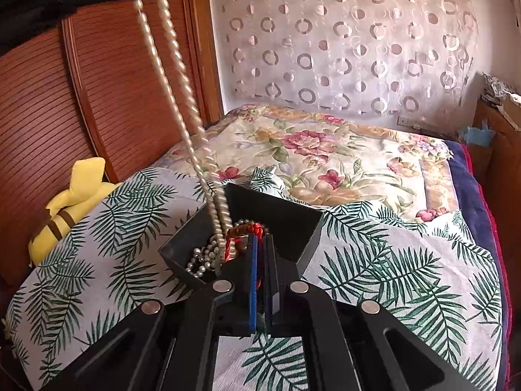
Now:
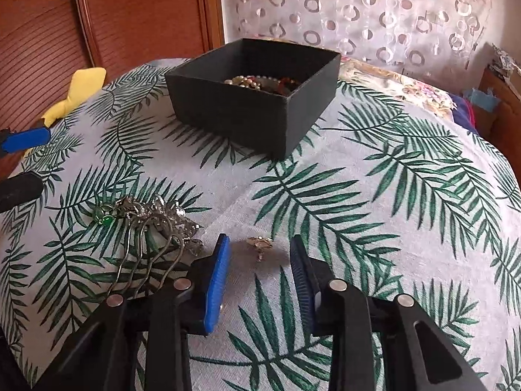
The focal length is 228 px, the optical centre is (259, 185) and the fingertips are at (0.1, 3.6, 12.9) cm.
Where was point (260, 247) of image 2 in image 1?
out of view
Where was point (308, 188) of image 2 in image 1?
[284, 356]
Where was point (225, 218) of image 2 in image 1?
[224, 378]
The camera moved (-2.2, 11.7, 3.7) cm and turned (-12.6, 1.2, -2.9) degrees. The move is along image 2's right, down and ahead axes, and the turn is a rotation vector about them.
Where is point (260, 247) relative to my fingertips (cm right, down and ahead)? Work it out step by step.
In image 1: out of view, so can't triangulate
Estimated depth: about 13.1 cm
Right of the camera = (x - centre x) * depth / focal length = (260 - 259) * 13.1 / 228 = 0.1 cm
Down from the camera = (y - centre y) * depth / focal length = (247 - 185) * 13.1 / 228 = 3.6 cm
Offset = (right, down, depth) - fingertips = (0.1, 3.6, 13.1) - (0.1, 3.6, 12.9) = (0.0, 0.0, 0.2) cm
Between the fingers? yes
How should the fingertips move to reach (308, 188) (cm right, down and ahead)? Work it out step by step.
In image 1: (284, 356)
Lens distortion: too large to triangulate
Estimated depth: about 15.9 cm
Right of the camera = (x - centre x) * depth / focal length = (308 - 259) * 15.9 / 228 = 3.4 cm
Down from the camera = (y - centre y) * depth / focal length = (188 - 185) * 15.9 / 228 = 0.2 cm
Offset = (right, down, depth) - fingertips = (3.4, 0.2, 15.9) - (0.1, 3.6, 12.9) = (3.3, -3.4, 3.0) cm
Between the fingers? no
